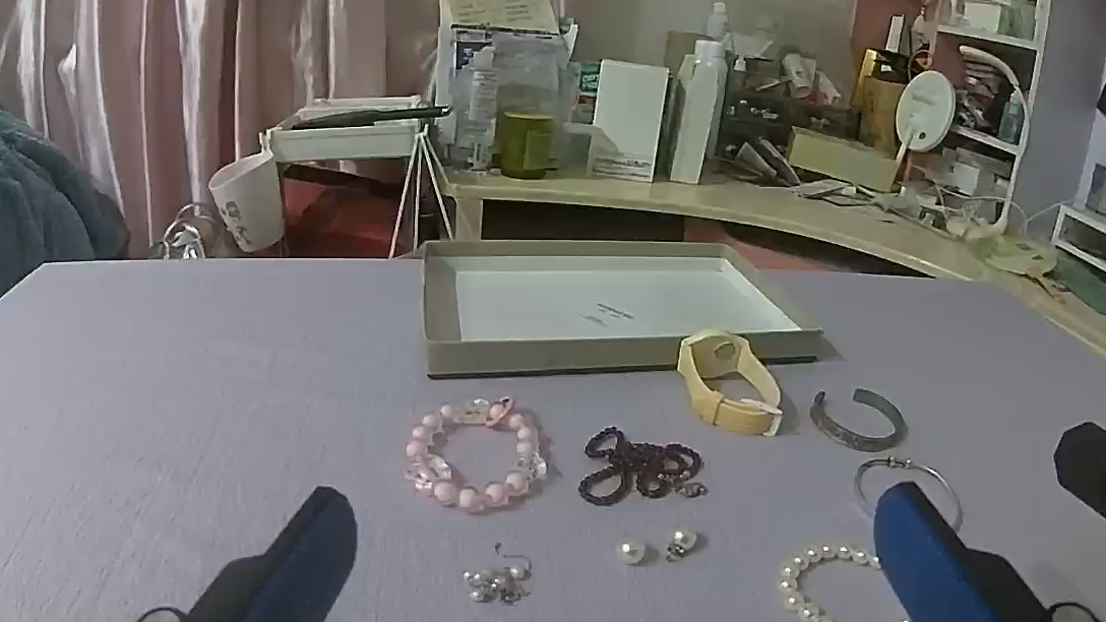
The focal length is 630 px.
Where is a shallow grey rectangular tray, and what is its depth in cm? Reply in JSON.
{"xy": [505, 305], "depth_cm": 50.2}
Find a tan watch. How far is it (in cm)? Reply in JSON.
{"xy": [709, 356], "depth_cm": 42.4}
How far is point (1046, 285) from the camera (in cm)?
80.9
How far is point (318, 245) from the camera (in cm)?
79.8
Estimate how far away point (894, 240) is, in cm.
90.9
